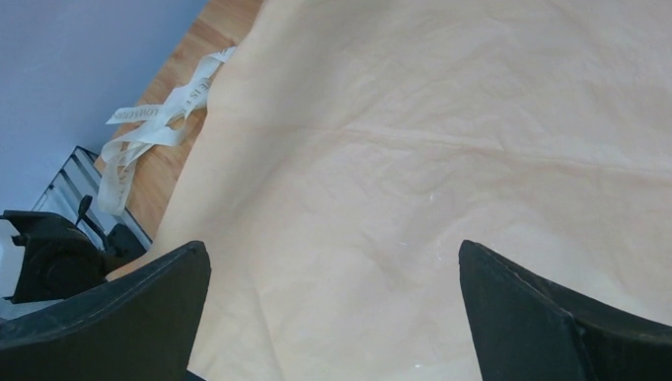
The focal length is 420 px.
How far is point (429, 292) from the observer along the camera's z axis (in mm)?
331

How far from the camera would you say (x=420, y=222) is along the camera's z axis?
0.354m

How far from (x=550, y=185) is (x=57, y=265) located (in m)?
0.413

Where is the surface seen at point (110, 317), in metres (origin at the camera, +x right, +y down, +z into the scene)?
(-0.046, 0.026, 0.084)

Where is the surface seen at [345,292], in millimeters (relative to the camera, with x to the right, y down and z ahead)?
(9, 89, 365)

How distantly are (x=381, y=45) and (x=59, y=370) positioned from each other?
0.418 meters

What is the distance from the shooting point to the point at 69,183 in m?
0.637

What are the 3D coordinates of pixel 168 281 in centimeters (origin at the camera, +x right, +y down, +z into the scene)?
(-4.5, 2.5, 11.3)

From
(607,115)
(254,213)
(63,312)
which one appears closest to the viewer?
(63,312)

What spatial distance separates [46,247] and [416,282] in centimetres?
31.6

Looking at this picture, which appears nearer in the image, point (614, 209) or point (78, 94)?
point (614, 209)

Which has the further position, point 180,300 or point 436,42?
point 436,42

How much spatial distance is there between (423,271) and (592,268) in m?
0.117

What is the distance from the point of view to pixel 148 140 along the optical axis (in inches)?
22.03

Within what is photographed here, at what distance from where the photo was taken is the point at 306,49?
482 millimetres

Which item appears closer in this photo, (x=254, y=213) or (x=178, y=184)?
(x=254, y=213)

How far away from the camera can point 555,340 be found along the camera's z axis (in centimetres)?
8.2

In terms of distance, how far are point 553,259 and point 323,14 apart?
14.06 inches

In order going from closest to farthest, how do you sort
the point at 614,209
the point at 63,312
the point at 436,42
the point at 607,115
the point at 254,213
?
the point at 63,312 < the point at 614,209 < the point at 607,115 < the point at 436,42 < the point at 254,213

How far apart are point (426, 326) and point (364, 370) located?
6.2 centimetres

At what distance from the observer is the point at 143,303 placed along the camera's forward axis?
9.9cm

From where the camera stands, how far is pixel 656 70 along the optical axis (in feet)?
1.010

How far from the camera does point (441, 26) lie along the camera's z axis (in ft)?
1.348
